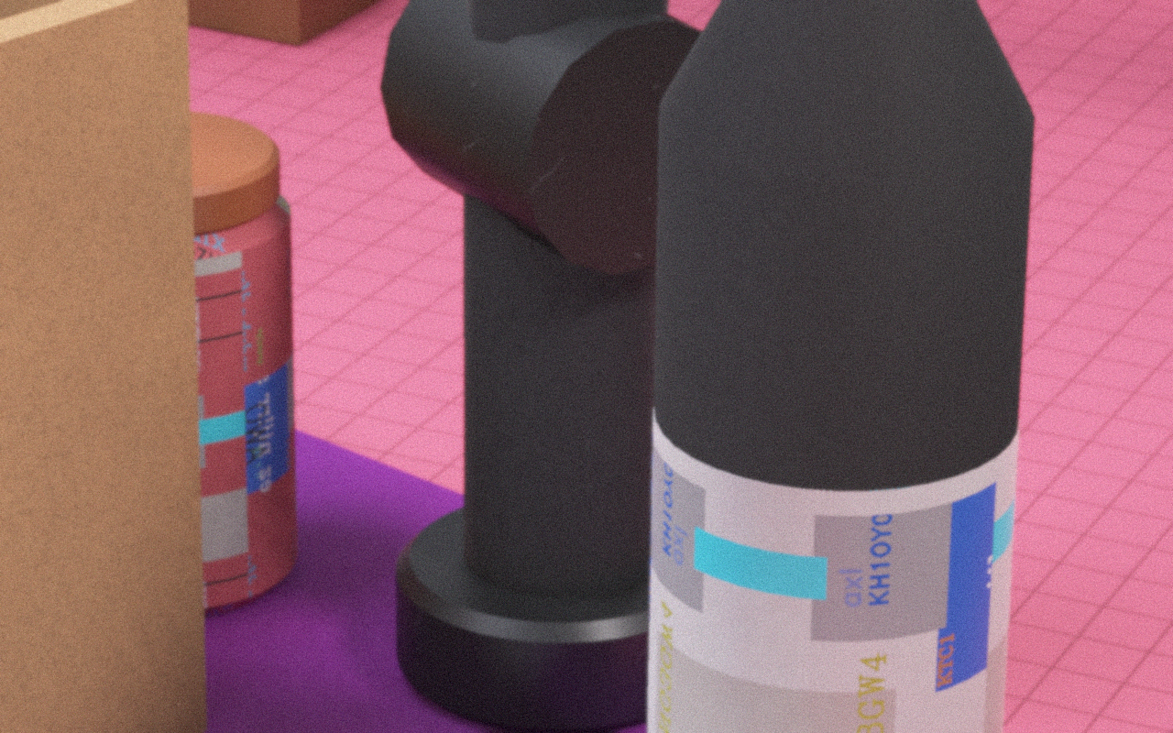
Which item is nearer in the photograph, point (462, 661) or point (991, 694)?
point (991, 694)

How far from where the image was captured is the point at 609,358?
4.022 feet

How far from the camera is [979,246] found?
3.360ft

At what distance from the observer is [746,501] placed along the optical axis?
3.426ft

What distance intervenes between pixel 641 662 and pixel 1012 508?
0.198 metres

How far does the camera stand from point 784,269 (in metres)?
1.017

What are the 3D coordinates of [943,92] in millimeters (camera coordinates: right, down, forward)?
(81, -62, 1012)

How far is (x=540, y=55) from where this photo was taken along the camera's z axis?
3.868 feet

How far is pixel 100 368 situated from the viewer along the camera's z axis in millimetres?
1179

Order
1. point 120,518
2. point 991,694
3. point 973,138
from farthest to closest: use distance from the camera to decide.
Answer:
1. point 120,518
2. point 991,694
3. point 973,138

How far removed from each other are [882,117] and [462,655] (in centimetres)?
29.3

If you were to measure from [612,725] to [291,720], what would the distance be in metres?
0.091

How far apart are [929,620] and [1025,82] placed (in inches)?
28.22

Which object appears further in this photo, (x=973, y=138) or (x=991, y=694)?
(x=991, y=694)

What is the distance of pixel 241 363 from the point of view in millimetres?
1283

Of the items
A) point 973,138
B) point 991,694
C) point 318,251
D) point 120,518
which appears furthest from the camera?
point 318,251

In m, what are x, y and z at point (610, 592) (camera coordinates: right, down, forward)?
(0.007, 0.063, 1.255)

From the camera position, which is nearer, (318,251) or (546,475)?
(546,475)

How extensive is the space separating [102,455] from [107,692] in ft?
0.232

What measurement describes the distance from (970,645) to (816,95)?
0.147 m

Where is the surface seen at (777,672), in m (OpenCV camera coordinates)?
(0.045, 0.072, 1.058)

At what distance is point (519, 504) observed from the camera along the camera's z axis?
1.242 metres

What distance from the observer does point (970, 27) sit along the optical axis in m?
1.023
